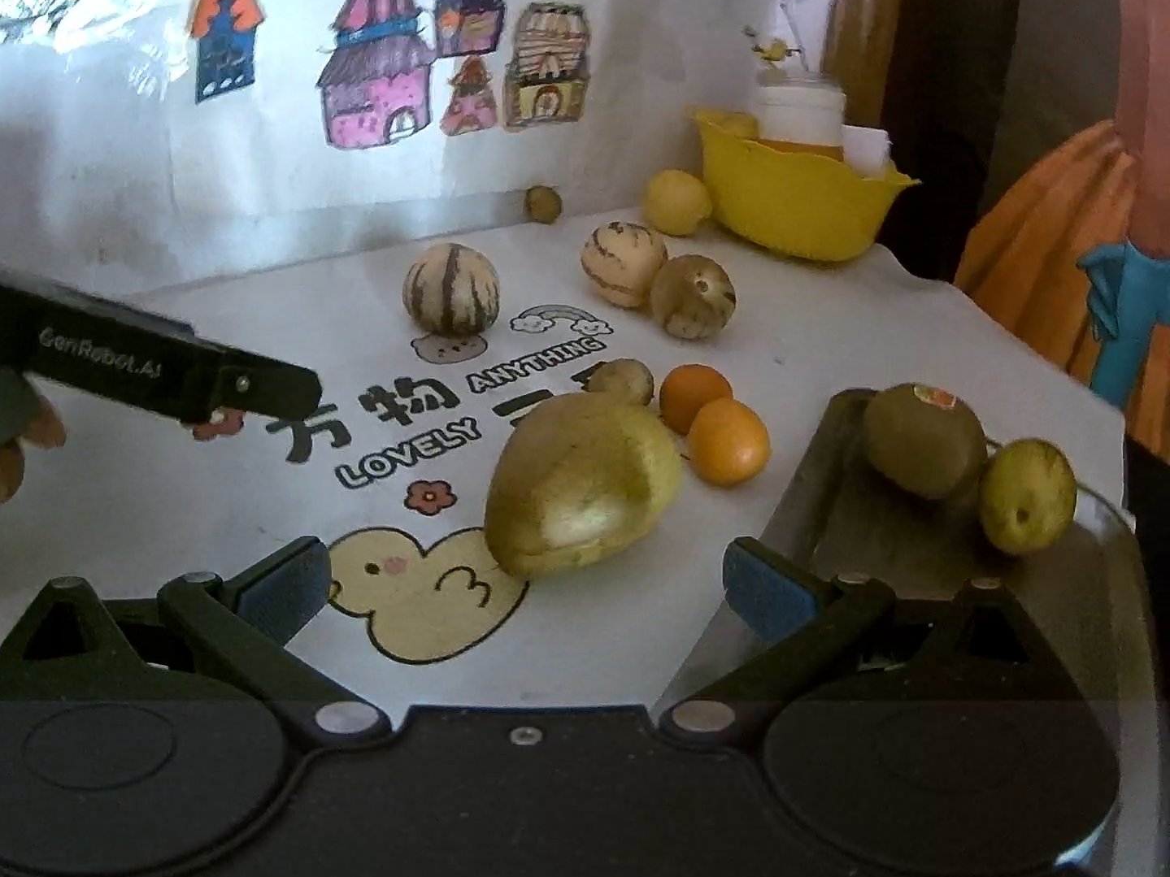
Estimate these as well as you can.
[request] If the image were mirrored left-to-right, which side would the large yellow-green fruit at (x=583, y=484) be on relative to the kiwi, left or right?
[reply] right
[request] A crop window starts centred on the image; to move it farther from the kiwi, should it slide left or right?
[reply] left
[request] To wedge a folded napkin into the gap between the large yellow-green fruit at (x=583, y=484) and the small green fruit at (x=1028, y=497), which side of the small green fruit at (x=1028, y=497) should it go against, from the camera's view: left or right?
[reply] left
